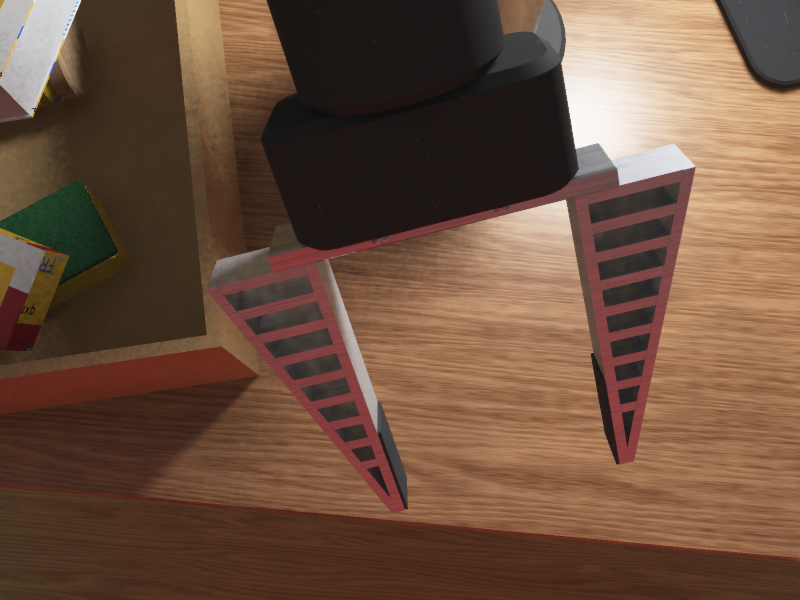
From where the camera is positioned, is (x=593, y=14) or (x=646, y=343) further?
(x=593, y=14)

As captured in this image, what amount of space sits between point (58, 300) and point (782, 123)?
0.550 metres

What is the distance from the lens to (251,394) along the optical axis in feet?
1.863

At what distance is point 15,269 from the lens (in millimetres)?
511

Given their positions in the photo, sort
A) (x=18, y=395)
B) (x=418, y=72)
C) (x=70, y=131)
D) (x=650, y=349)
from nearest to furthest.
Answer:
(x=418, y=72) → (x=650, y=349) → (x=18, y=395) → (x=70, y=131)

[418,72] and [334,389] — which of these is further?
[334,389]

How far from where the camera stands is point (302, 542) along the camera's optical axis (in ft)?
4.648

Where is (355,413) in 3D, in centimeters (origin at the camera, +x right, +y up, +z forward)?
(-1.4, -3.7, 26.2)

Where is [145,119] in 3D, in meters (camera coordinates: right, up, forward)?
(-0.194, 0.137, 0.614)

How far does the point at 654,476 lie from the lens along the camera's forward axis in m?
0.552

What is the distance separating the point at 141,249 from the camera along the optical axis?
0.590m

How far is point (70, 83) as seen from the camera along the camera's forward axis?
572 millimetres

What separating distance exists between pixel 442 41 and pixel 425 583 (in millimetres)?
1333

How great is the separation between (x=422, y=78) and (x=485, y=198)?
0.125ft

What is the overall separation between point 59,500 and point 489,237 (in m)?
1.152

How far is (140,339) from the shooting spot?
0.575 meters

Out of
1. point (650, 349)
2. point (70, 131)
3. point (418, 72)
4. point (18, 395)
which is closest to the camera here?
point (418, 72)

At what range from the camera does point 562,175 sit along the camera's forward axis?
0.210 metres

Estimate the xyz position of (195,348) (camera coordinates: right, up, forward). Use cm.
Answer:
(-11.5, -2.7, 45.4)

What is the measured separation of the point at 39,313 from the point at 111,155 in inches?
5.59

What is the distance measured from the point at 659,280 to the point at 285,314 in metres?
0.113

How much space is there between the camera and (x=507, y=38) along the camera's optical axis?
222 millimetres

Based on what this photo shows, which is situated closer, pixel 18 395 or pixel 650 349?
pixel 650 349
